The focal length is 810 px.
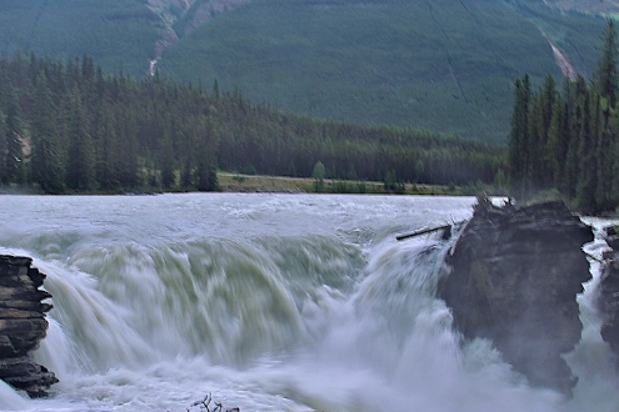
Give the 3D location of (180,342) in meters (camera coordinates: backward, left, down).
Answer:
(-22.13, 3.60, 3.83)

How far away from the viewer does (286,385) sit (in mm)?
19812

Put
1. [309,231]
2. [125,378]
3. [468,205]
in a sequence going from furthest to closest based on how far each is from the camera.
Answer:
[468,205]
[309,231]
[125,378]

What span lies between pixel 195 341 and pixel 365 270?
29.8ft

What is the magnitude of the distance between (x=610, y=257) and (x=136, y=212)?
3090cm

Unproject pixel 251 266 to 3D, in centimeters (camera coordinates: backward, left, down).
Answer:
(-2719, 196, 208)

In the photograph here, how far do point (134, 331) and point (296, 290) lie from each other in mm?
6819

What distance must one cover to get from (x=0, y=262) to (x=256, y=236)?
15.1 meters

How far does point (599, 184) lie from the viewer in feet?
258

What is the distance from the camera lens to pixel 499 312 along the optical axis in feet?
77.7

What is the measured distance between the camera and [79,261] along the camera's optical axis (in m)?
25.6

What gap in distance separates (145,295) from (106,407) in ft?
28.7

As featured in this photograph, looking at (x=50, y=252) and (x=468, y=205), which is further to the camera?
(x=468, y=205)

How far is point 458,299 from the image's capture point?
24845 mm

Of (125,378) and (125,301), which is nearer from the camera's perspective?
(125,378)

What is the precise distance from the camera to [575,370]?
936 inches

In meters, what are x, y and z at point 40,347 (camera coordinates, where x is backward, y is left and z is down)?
(-18.00, 6.15, 3.25)

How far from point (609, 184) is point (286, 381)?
64483 mm

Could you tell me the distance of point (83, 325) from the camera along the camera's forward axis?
20456mm

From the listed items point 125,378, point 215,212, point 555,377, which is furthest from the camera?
point 215,212

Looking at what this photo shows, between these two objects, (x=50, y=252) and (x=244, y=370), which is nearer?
(x=244, y=370)

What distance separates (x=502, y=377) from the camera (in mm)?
22857

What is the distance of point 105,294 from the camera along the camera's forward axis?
2324 centimetres
